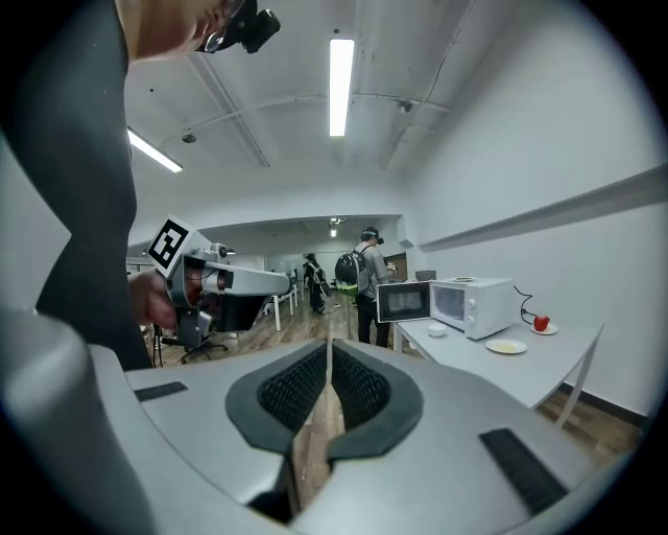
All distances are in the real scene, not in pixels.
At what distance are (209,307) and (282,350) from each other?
0.461 ft

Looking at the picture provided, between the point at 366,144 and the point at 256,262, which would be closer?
the point at 366,144

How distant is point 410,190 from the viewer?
2.782 meters

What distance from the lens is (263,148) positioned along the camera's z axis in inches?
97.72

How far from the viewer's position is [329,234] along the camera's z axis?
4981mm

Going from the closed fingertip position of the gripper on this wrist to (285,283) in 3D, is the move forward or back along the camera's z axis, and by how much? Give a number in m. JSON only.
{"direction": "forward", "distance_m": 0.067}

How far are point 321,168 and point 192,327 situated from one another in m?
3.468

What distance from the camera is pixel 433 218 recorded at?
7.312ft

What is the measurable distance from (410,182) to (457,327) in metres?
2.933

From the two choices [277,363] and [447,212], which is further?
[447,212]

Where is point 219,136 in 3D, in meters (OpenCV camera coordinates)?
(-2.030, -2.302, 1.980)

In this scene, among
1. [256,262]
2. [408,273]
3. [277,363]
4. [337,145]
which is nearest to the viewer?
[277,363]

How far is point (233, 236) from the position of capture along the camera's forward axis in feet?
14.993

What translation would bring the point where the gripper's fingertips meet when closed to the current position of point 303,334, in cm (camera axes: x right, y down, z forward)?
(-52.1, 117.6, 250.8)

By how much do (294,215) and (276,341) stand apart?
7.443 ft

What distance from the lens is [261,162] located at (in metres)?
2.807

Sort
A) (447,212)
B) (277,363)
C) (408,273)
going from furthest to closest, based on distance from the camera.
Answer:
(408,273) > (447,212) > (277,363)

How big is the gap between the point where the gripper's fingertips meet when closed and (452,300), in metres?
1.196

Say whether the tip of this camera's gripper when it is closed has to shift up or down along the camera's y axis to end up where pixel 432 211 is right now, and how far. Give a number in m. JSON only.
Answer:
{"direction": "up", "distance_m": 0.913}

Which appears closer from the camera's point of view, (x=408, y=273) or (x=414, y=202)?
(x=414, y=202)

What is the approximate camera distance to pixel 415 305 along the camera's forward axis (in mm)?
961

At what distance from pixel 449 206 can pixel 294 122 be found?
104.89 inches

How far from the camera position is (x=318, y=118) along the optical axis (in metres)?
1.934

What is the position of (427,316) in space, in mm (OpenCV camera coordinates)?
(629, 342, 938)

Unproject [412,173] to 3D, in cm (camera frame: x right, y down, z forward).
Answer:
(152.0, -174.0, 258.9)

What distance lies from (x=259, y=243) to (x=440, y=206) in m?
4.889

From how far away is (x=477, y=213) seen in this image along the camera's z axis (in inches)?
54.09
